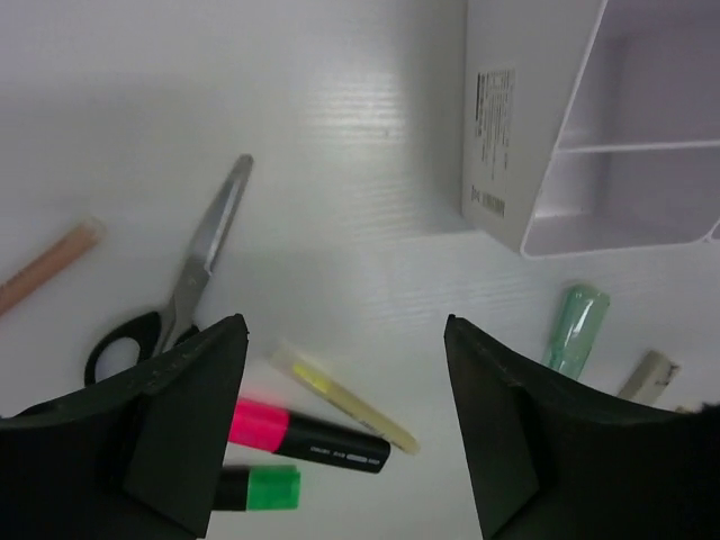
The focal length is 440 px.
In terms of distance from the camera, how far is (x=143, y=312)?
0.763 ft

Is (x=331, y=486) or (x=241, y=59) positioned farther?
(x=331, y=486)

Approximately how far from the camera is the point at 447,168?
0.241 meters

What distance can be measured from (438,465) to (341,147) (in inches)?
8.76

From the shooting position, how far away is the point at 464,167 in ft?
0.787

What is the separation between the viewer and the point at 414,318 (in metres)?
0.266

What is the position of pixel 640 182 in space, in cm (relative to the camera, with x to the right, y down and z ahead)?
(14.7, -4.7, 23.3)

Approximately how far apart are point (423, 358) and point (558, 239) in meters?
0.109

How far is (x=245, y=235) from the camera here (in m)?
0.231

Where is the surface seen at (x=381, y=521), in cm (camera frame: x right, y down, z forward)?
(1.2, 17.8, 31.1)

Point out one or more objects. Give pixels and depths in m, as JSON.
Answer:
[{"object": "highlighters", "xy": [309, 438], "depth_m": 0.262}]

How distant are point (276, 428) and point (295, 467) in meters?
0.045

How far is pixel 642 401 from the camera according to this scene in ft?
1.042

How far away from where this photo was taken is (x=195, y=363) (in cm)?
10.4

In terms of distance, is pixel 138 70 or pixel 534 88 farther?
pixel 138 70

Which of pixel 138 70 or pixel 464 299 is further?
pixel 464 299

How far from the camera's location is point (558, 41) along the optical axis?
0.145 meters

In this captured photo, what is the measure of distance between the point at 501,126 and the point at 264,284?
14.3cm
